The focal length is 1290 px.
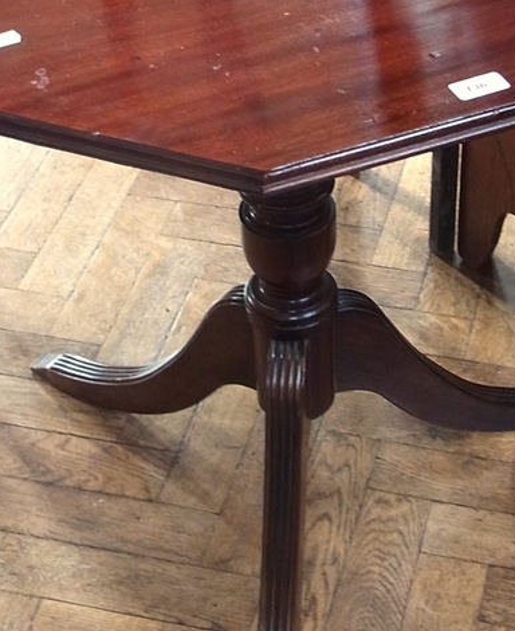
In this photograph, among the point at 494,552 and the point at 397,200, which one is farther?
the point at 397,200

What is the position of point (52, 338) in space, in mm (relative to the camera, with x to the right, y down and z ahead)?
(-336, 38, 2130)

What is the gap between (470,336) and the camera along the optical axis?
209cm

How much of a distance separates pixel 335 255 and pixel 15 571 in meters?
0.80

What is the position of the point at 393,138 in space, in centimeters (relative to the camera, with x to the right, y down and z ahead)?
(11, -14, 103)

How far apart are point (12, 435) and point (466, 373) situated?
2.32 ft

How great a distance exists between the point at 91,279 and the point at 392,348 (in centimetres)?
70

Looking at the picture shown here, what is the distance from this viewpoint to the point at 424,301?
216 centimetres

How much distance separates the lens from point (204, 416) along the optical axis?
6.55 ft

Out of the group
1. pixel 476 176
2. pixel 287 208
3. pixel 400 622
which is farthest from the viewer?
pixel 476 176

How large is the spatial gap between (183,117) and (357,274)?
1.18 m

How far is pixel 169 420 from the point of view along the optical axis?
6.54ft

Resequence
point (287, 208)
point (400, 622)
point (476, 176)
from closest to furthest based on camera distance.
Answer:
point (287, 208), point (400, 622), point (476, 176)

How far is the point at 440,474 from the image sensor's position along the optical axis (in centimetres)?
188

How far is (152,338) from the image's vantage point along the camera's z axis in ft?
6.93

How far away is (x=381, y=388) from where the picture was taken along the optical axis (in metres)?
1.78

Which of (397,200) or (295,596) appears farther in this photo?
(397,200)

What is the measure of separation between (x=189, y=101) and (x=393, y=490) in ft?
3.06

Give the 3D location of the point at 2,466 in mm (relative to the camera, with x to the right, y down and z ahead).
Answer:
(-379, 223, 1932)

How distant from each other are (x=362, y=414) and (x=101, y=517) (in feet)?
1.40

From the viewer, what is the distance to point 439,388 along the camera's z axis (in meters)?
1.80

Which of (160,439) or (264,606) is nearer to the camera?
(264,606)

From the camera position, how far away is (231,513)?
6.08ft
